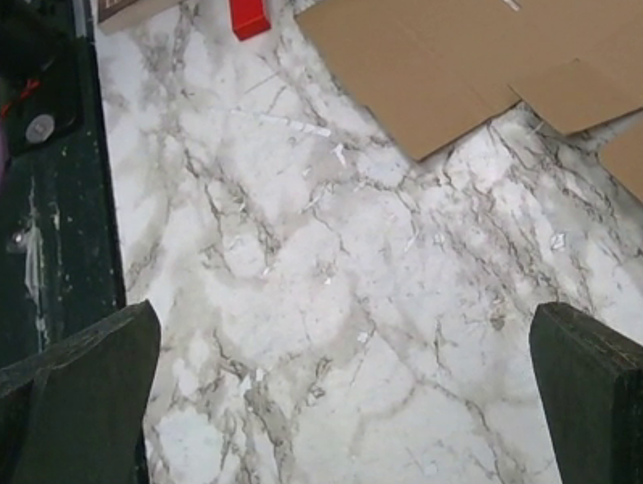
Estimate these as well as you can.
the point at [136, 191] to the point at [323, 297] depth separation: 3.9 inches.
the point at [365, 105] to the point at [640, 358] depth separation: 13.2 inches.
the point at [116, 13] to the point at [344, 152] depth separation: 5.5 inches.
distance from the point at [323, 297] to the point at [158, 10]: 13.0 inches.
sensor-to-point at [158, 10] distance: 22.3 inches.
